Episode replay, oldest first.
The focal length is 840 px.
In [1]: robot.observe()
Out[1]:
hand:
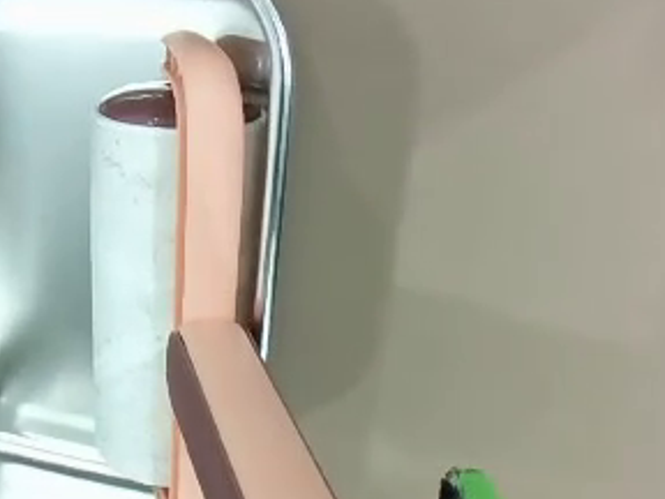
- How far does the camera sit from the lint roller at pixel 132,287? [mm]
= 199
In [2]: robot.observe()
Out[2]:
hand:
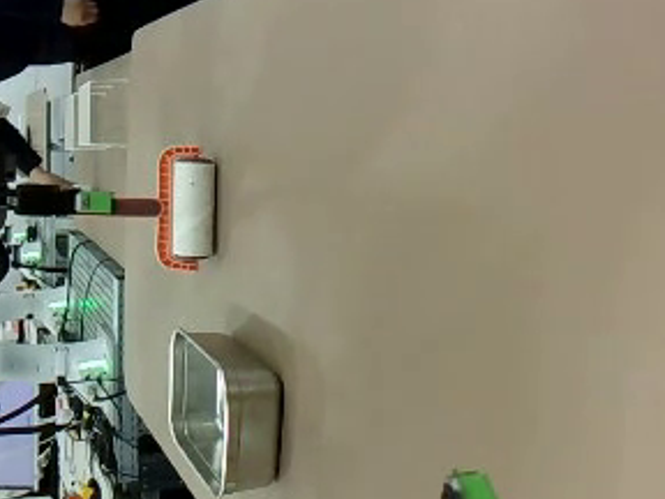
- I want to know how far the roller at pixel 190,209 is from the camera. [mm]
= 873
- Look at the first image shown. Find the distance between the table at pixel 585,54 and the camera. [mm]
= 213
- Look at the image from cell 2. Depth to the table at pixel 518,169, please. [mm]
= 437
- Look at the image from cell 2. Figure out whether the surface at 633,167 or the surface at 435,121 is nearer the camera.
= surface at 633,167
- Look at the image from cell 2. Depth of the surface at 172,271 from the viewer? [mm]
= 1066
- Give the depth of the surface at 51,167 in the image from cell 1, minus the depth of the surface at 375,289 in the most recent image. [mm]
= -342
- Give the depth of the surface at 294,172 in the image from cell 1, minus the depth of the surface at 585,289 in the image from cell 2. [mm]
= -160
